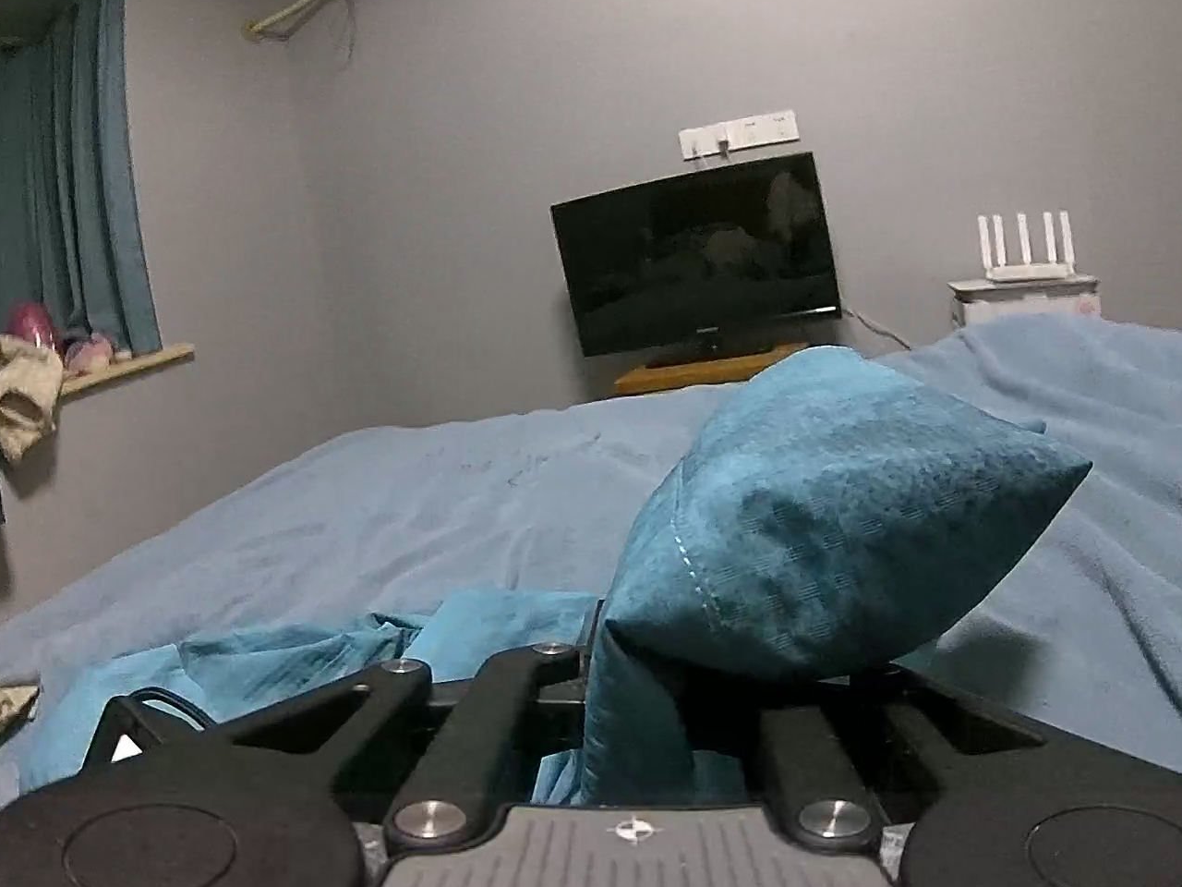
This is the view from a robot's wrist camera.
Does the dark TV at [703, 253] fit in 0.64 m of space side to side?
yes
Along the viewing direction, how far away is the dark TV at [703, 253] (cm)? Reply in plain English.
In camera coordinates, the dark TV at [703, 253] has a depth of 194.0 cm.
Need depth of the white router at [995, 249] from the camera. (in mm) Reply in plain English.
From where the picture was taken, the white router at [995, 249] is about 1793 mm away.
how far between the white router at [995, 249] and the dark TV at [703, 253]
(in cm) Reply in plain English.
The direct distance between the white router at [995, 249] and the dark TV at [703, 253] works out to 87.6 cm.
